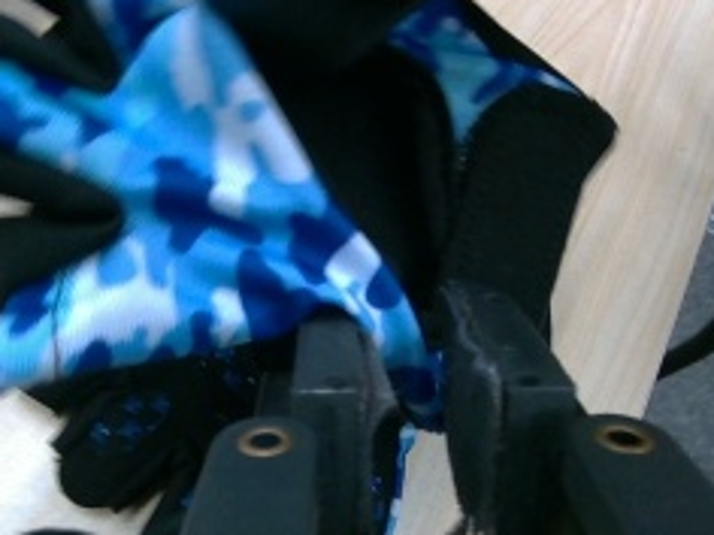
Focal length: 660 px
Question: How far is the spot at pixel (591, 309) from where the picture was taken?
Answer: about 18.8 cm

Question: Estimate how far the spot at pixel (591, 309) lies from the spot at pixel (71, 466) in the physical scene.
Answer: about 14.1 cm

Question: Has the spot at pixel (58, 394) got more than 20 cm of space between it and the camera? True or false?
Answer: false

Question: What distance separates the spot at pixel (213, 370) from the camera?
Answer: about 13.5 cm

